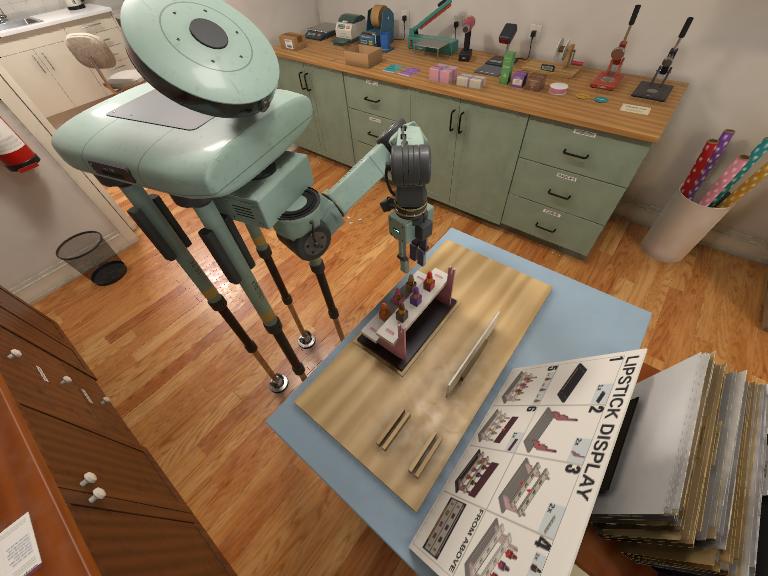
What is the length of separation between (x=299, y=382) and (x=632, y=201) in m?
2.44

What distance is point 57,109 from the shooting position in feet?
12.53

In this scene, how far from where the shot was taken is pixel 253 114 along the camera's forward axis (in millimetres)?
620

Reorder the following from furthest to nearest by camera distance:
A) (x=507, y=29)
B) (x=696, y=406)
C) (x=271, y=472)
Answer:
(x=507, y=29)
(x=271, y=472)
(x=696, y=406)

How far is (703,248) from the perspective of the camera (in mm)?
2115

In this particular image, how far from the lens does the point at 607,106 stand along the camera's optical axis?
160.9cm

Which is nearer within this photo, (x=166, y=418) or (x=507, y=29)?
(x=166, y=418)

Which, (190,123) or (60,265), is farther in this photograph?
(60,265)

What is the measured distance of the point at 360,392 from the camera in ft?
2.48

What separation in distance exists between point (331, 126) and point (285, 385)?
2.07 meters

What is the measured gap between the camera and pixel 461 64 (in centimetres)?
209.3

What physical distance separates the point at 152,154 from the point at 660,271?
2.55 meters

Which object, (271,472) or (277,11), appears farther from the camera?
(277,11)

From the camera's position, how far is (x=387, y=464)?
0.66 meters

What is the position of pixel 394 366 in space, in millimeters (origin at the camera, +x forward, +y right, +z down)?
(785, 25, 187)

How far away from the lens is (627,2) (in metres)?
1.68

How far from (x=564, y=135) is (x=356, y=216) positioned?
144.3cm

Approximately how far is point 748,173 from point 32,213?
4.13 metres

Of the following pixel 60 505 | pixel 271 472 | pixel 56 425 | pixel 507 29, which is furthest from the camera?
pixel 507 29

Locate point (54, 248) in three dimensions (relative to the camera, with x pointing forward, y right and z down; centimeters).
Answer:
(214.8, -215.1, -25.8)

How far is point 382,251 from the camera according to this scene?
2278 mm

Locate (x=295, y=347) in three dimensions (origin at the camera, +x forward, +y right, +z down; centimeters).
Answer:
(183.9, -49.5, 33.3)

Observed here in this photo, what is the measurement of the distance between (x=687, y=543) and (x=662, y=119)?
5.664ft
